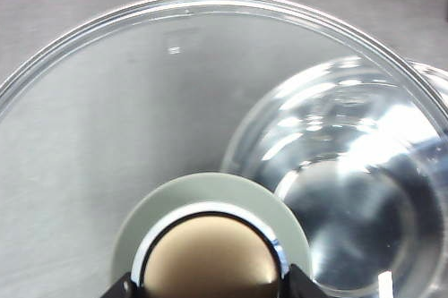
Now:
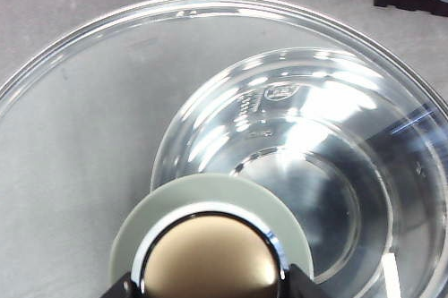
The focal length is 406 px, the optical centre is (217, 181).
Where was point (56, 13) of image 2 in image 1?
out of view
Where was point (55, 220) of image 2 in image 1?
[107, 200]
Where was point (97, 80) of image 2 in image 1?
[161, 68]
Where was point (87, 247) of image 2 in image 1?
hidden
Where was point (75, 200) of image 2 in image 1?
[129, 183]
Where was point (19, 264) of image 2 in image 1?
[69, 238]
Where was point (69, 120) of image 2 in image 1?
[131, 104]
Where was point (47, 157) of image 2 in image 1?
[107, 137]
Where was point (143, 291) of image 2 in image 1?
moved
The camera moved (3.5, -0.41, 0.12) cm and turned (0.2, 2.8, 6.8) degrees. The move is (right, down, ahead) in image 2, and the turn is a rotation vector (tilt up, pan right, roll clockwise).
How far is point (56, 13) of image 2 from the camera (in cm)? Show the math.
In image 1: out of view, so can't triangulate
Depth by eye: about 48.4 cm
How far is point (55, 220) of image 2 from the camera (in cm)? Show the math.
In image 1: (107, 200)
Lens distortion: small
Corrected for the turn = (107, 200) rotated by (-0.2, -2.8, -6.8) degrees = (89, 216)
Disparity in x = 89 - 55 = 34 px
Pixels from centre = 89 - 217 = -128 px
Depth = (focal length * move right - pixels from centre * move ahead) / disparity = (406 * 3.5 - (-128) * 0.12) / 34 = (1421 - (-15.36)) / 34 = 1436.36 / 34 = 42.2 cm
